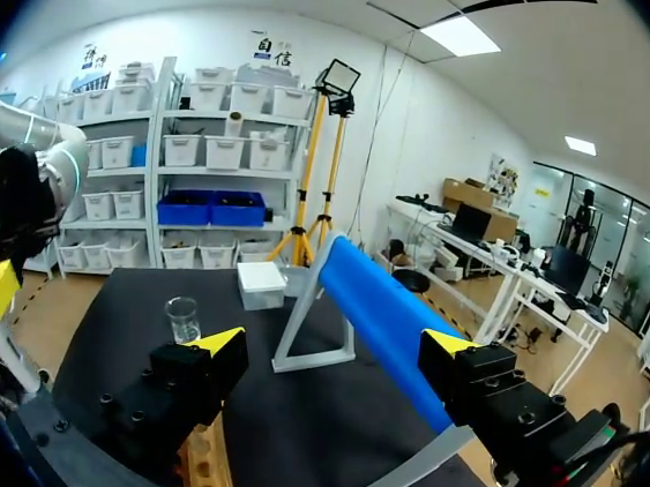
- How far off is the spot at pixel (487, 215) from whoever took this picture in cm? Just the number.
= 164.8
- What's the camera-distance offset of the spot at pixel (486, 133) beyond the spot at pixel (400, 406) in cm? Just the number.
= 266.6
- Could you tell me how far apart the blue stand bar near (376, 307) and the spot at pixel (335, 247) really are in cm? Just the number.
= 11.9
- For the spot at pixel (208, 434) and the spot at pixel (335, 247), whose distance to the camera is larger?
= spot at pixel (335, 247)
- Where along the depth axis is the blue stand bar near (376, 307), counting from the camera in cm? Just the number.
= 22.8
